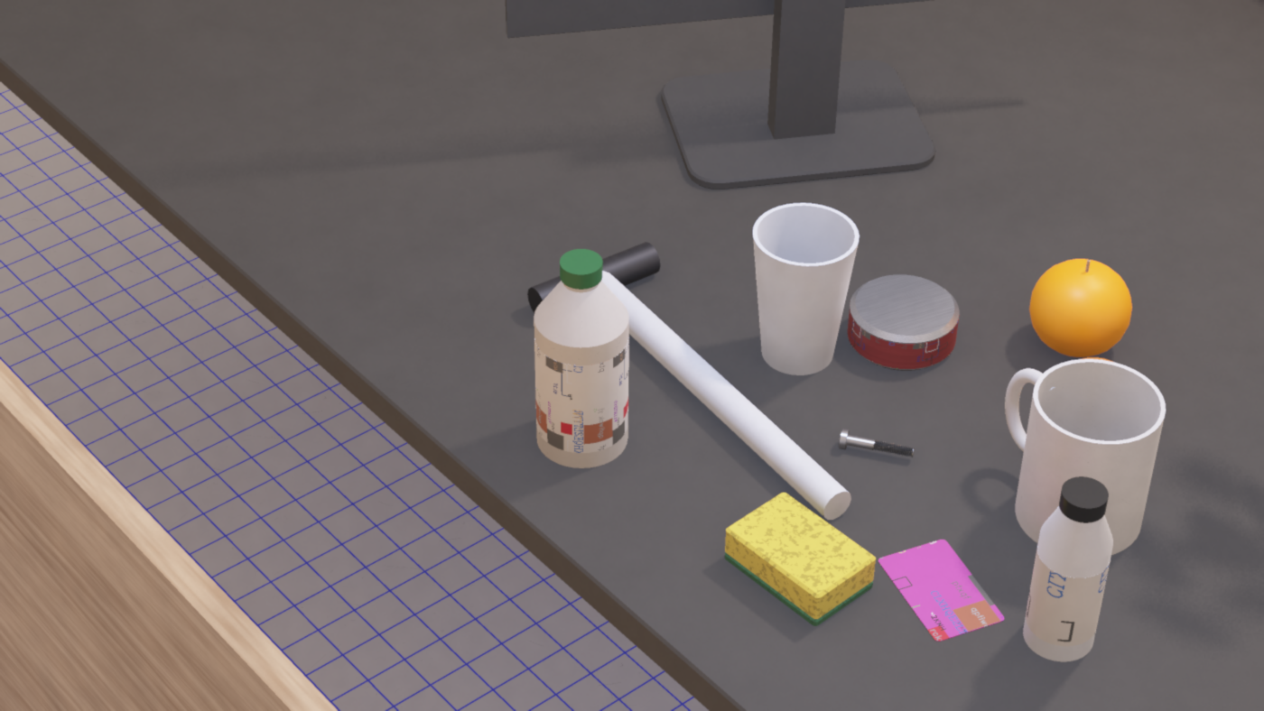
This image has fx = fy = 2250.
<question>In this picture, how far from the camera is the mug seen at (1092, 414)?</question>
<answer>1.62 metres</answer>
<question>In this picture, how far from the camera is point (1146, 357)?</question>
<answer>1.76 metres</answer>
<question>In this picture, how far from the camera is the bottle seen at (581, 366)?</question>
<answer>1.59 metres</answer>
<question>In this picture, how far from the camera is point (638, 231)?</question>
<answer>1.88 metres</answer>
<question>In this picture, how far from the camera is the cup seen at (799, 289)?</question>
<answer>1.68 metres</answer>
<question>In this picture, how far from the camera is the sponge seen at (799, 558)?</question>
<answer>1.54 metres</answer>
